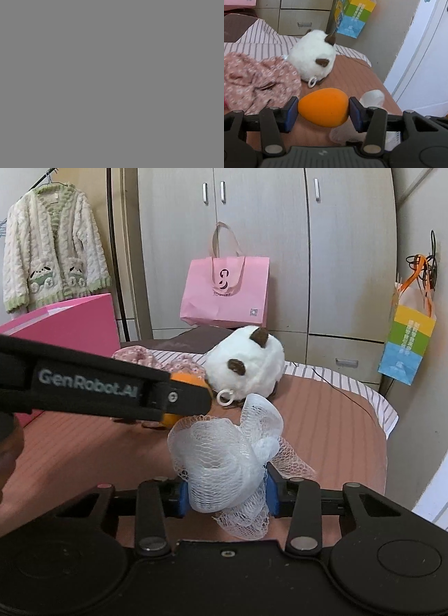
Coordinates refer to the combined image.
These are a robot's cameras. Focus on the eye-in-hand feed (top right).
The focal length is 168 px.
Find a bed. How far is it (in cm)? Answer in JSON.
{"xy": [354, 80], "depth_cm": 29.6}
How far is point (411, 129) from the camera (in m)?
0.070
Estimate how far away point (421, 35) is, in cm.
54.4
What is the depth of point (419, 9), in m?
0.480
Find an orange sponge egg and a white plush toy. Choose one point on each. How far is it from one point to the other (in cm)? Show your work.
Orange sponge egg: pixel (323, 107), depth ≈ 13.8 cm
White plush toy: pixel (312, 60), depth ≈ 23.4 cm
Difference in the image plane ≈ 4.3 cm
Depth difference = 23.4 - 13.8 = 9.6 cm
Total distance = √(difference in the image plane² + depth difference²) = √(4.3² + 9.6²) = 10.5 cm
